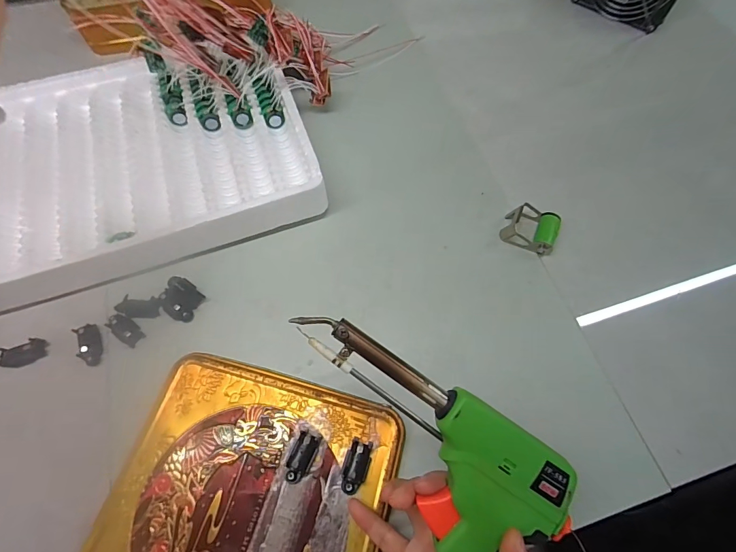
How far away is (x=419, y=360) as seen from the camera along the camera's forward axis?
338 mm

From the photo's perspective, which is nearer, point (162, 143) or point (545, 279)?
point (545, 279)

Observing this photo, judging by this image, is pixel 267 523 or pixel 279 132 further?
pixel 279 132

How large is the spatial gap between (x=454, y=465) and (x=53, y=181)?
43.8 cm

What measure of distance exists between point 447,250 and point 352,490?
224mm

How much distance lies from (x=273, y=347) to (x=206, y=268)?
4.05 inches

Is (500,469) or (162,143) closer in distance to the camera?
(500,469)

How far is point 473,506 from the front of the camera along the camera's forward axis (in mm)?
219

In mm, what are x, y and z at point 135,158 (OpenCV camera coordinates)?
(-237, -120, 396)

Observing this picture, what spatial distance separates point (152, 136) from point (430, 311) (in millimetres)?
341

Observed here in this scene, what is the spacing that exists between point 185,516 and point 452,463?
19.2 cm

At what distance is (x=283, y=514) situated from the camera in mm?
271

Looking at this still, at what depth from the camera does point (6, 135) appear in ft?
1.316

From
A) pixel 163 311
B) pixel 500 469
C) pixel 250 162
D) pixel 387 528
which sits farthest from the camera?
pixel 250 162

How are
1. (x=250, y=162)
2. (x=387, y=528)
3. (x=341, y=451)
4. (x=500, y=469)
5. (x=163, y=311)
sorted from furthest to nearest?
1. (x=250, y=162)
2. (x=163, y=311)
3. (x=341, y=451)
4. (x=387, y=528)
5. (x=500, y=469)

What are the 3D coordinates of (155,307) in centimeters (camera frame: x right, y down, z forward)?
(-19.0, 2.8, 34.7)

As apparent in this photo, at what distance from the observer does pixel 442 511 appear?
225 millimetres

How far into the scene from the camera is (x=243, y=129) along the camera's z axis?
1.379 ft

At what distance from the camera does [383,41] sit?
511 millimetres

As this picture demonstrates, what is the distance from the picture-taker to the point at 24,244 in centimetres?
34.7

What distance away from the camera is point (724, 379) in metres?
0.448

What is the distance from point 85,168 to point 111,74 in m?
0.126

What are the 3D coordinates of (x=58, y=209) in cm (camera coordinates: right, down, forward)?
(-28.9, -6.2, 36.3)
